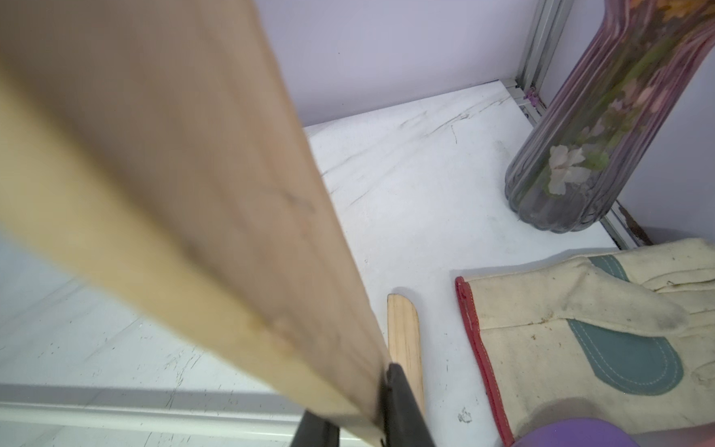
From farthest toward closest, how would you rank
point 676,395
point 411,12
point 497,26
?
1. point 497,26
2. point 411,12
3. point 676,395

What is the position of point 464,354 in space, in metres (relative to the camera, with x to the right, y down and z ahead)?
(0.099, 0.114, 0.252)

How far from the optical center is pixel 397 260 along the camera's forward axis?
31.1cm

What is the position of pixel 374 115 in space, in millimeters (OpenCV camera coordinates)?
(28, -164, 445)

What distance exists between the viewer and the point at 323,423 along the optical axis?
0.199ft

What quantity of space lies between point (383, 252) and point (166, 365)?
26.3 centimetres

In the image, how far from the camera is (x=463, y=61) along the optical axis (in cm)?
43.4

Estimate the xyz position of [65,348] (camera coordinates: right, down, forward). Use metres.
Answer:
(-0.346, 0.139, 0.321)

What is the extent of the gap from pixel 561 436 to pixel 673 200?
0.851 feet

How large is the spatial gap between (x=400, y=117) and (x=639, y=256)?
32.7 cm

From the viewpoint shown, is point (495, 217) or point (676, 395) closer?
point (676, 395)

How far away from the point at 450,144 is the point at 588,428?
1.025 feet

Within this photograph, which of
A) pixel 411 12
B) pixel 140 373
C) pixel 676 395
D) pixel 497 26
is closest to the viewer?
pixel 676 395

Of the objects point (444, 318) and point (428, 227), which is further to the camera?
point (428, 227)

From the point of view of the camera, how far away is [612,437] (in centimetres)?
18.5

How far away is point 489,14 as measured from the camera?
387 mm

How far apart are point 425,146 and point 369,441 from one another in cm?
37.7

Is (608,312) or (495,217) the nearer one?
(608,312)

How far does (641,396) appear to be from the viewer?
20.8 cm

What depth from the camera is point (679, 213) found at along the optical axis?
10.84 inches

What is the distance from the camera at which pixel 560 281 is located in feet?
0.832

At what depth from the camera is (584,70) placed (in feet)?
0.685

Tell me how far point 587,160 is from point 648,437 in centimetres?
20.0
